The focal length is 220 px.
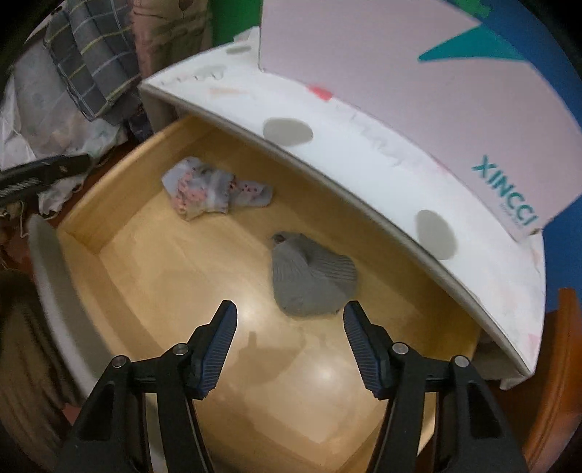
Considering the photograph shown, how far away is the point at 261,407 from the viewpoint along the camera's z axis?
175mm

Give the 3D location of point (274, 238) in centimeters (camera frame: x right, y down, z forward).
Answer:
(-1.7, -0.9, 23.4)

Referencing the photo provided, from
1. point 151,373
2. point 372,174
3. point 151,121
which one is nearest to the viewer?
point 151,373

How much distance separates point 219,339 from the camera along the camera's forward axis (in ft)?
0.285

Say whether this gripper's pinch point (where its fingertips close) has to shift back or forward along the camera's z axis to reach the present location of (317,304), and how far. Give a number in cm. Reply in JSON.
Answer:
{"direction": "forward", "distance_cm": 5.9}

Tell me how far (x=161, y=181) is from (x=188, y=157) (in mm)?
48

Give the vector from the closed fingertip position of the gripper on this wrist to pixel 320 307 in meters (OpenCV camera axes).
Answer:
(0.025, 0.015, 0.060)

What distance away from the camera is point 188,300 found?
20.7cm

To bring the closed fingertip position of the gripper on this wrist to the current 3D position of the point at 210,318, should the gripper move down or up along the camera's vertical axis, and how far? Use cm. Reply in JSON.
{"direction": "down", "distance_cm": 3.3}

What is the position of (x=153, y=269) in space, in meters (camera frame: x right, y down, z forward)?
(-0.151, 0.024, 0.213)

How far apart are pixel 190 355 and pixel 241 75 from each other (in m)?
0.209

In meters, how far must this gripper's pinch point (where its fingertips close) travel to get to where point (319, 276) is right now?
0.068

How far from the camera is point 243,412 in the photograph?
17.1 centimetres

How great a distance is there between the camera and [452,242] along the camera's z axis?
10.4cm

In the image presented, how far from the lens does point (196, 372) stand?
6.5 cm

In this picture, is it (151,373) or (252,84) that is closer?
(151,373)

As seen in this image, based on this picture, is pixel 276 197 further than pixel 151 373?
Yes

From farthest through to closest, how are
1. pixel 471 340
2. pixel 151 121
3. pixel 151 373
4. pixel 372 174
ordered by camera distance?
1. pixel 151 121
2. pixel 471 340
3. pixel 372 174
4. pixel 151 373

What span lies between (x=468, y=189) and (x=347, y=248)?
148mm

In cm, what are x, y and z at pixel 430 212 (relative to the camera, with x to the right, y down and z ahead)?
(8.1, -2.0, 11.0)

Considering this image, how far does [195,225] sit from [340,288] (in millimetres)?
171

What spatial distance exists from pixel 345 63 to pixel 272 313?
227mm

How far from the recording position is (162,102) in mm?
185

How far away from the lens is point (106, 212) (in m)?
0.191

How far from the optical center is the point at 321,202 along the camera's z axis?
267 mm

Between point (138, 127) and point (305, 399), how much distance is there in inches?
35.94

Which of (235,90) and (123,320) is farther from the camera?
(123,320)
